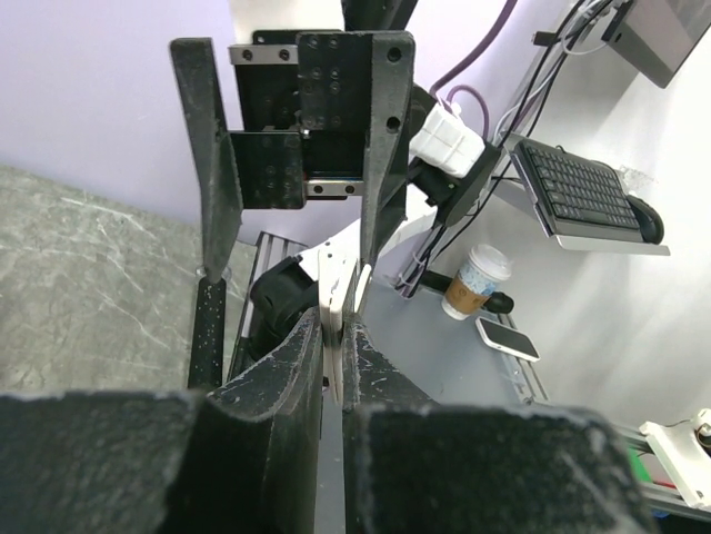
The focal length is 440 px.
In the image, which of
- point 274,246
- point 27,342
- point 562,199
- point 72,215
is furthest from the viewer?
point 274,246

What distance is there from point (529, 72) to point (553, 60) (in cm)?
9.0

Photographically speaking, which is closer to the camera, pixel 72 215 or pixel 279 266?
pixel 279 266

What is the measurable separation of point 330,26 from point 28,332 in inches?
18.89

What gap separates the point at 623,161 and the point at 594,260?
24.2 centimetres

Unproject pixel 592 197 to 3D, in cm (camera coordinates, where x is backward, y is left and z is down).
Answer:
(-67.1, -37.1, -11.2)

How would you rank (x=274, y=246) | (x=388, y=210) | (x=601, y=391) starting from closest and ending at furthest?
(x=388, y=210) < (x=274, y=246) < (x=601, y=391)

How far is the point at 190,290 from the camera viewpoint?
63.6cm

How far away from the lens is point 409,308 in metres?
0.839

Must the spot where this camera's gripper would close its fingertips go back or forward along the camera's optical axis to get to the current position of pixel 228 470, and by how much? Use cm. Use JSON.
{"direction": "back", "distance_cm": 11.0}

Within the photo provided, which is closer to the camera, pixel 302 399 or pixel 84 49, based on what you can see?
pixel 302 399

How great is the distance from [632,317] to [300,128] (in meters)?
1.157

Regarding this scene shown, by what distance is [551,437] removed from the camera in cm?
3.2

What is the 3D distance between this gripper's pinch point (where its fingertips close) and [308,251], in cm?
39.8

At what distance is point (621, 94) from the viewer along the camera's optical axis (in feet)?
2.572

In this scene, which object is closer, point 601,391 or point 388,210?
point 388,210

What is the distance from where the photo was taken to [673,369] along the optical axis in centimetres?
123.9

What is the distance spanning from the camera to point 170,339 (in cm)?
55.6

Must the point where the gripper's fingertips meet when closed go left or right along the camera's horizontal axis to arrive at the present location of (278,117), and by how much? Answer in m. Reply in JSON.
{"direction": "left", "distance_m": 0.039}

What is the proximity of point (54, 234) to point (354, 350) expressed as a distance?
661mm

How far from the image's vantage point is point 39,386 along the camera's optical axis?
44.4cm

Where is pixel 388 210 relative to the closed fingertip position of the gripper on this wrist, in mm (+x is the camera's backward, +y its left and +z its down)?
(-97, -25, -51)

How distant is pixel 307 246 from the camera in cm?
85.0

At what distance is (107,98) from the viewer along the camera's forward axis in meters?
0.659

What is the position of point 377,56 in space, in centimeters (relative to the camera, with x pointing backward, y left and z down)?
(-21.0, -1.1, -10.4)

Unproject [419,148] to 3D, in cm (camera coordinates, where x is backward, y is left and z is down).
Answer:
(-44.3, -6.7, -12.3)

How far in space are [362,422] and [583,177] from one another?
2.503ft
